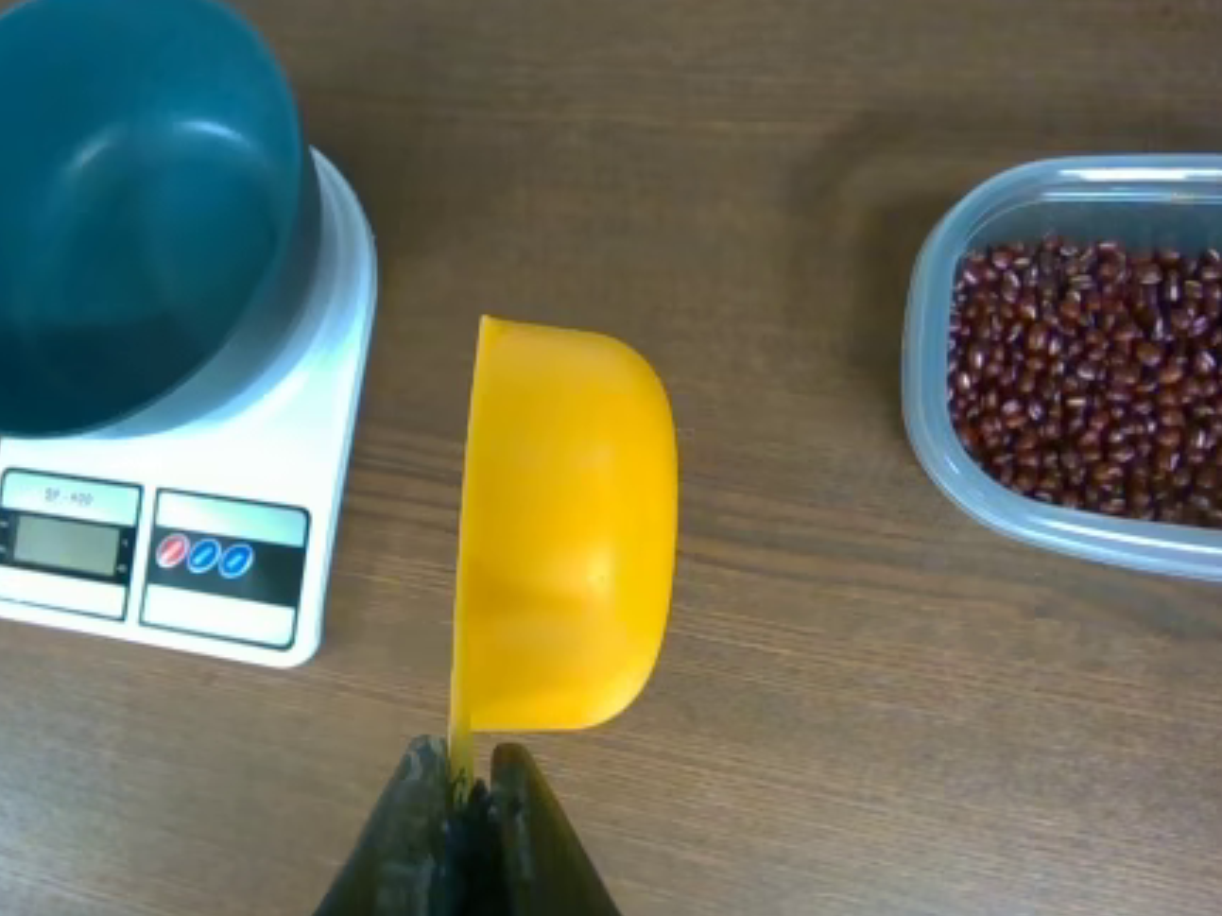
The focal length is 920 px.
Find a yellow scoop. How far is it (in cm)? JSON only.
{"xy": [562, 594], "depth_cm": 10.0}
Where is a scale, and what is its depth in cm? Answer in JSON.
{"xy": [160, 531], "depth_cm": 37.2}
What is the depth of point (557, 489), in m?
0.101
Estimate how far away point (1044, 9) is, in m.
0.366
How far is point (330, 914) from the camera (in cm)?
5.9
